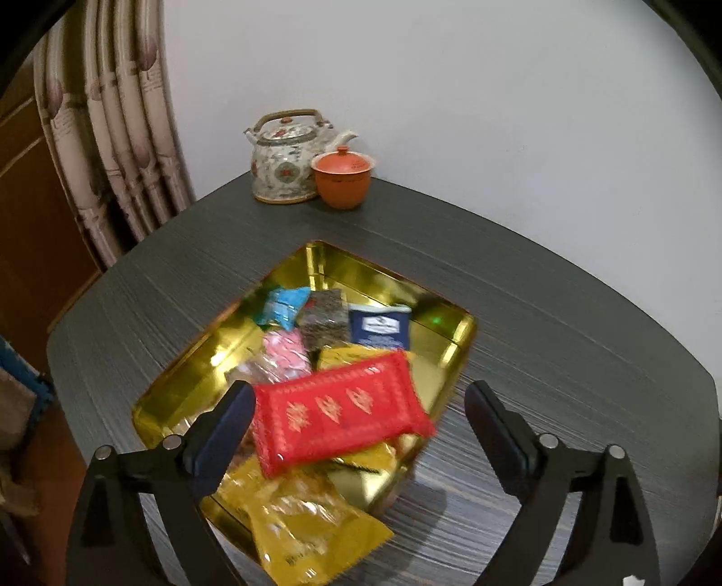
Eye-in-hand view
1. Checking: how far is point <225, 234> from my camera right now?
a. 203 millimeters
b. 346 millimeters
b.
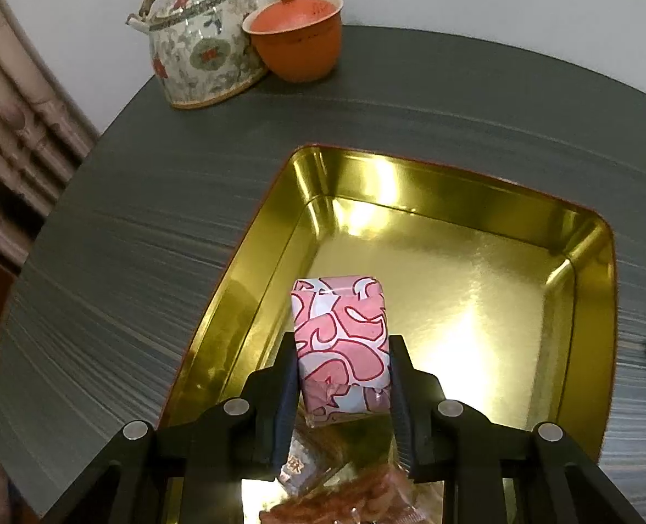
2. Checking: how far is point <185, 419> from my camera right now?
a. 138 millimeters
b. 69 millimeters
a.
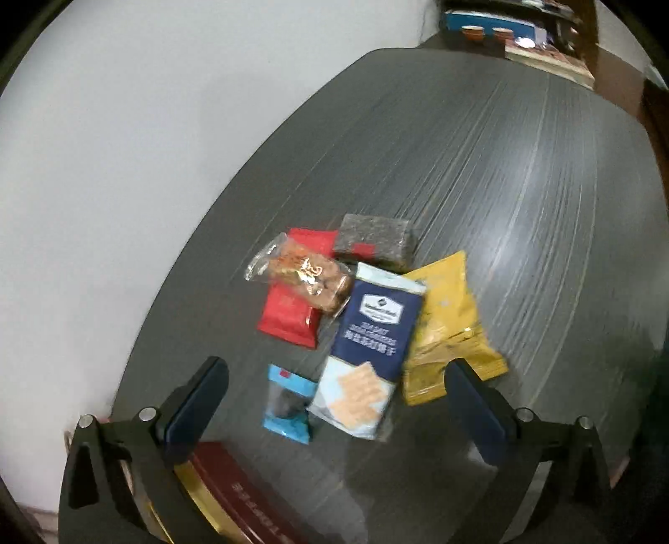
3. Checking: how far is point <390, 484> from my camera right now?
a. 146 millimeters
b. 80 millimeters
a.
